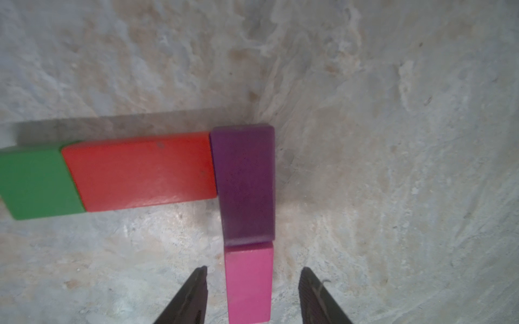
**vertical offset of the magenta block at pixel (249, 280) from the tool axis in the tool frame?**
0.7 in down

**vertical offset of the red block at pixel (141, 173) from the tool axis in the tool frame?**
1.9 in up

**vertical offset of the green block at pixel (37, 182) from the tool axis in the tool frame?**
1.9 in up

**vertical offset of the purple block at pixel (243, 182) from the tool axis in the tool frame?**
1.7 in up

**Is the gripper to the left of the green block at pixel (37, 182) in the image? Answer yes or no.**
No

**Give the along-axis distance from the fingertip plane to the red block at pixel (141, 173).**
Approximately 0.4 in

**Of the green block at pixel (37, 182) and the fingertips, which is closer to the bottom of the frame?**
The fingertips

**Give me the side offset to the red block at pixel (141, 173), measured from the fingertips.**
2.0 in left

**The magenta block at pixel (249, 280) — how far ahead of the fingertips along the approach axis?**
Approximately 0.4 in

